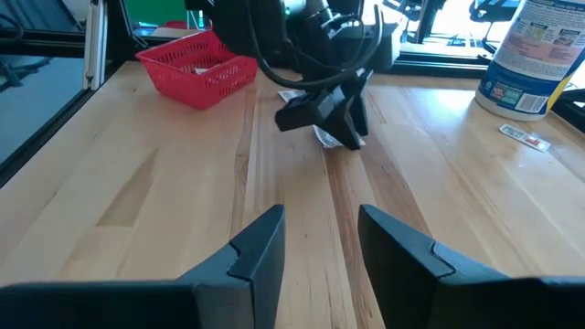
To be level with the small white packet near (528, 140), the gripper must still advance 12.1 in.
For the fingers to line up with the small white packet near (528, 140), the hand should shift 12.4 in right.
